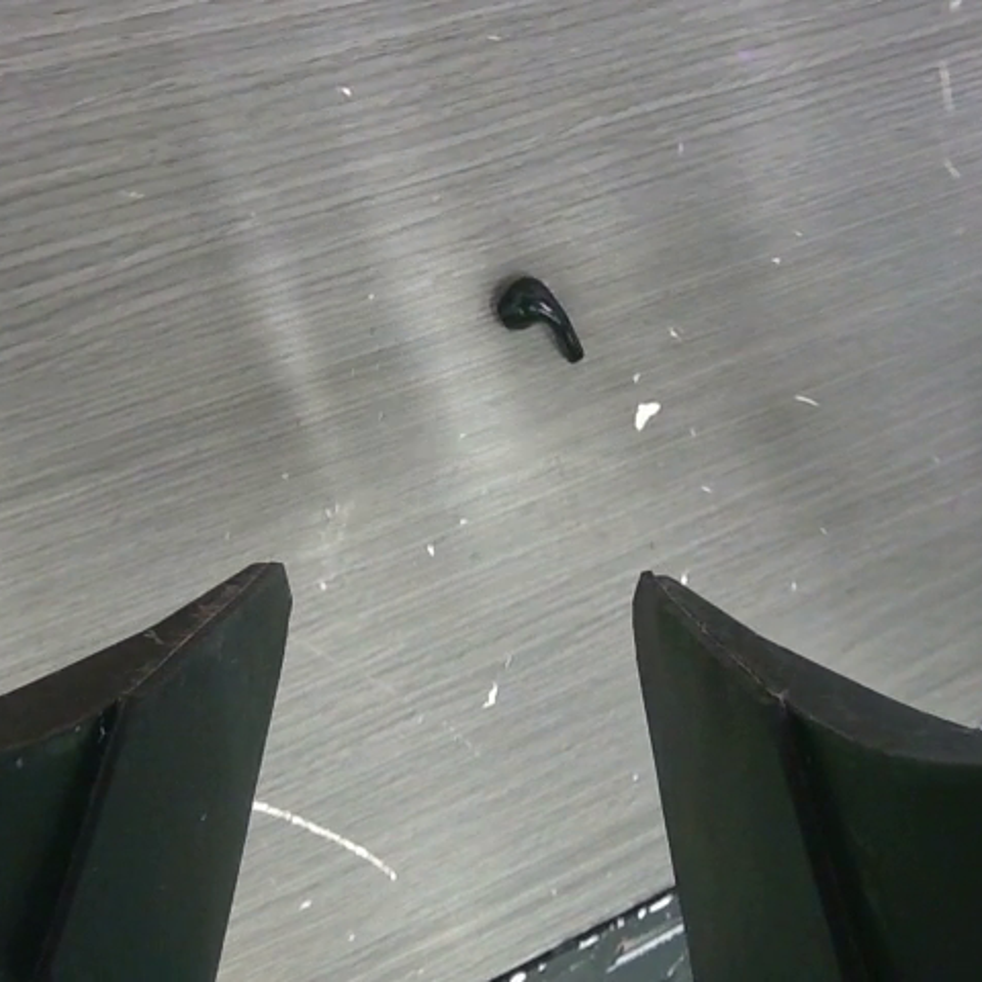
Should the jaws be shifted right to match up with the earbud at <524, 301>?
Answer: Yes
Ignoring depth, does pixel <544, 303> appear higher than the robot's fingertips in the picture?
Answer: Yes
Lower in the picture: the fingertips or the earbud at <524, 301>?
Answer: The fingertips
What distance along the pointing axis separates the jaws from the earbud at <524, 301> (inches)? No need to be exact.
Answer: 4
